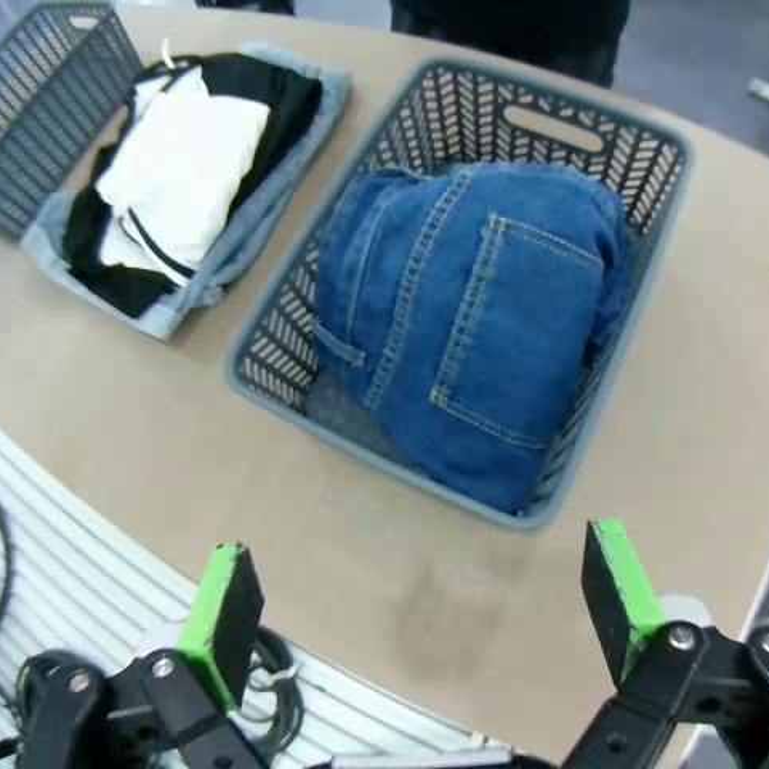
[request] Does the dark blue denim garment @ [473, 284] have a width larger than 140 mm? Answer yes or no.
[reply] yes
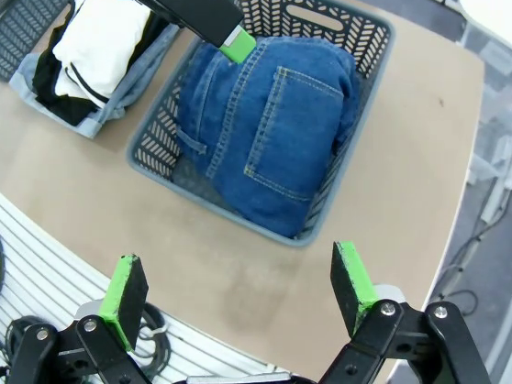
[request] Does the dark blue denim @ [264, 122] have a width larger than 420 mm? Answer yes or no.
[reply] no
